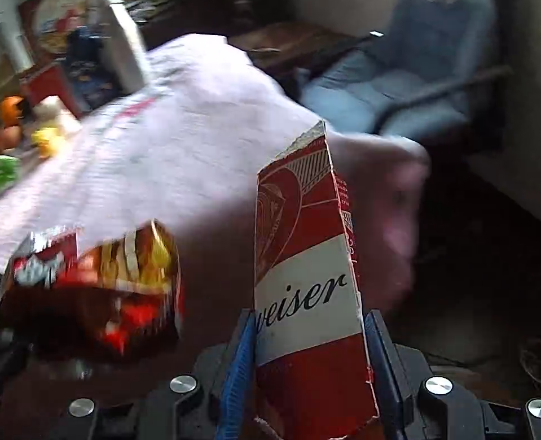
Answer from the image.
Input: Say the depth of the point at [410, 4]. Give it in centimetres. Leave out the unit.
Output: 79
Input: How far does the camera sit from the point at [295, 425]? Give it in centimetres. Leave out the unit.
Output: 8
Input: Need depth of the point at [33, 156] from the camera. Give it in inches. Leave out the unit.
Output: 22
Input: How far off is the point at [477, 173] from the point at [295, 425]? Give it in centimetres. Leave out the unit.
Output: 122
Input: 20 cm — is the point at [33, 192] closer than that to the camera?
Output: no
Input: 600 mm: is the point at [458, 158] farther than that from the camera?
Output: yes
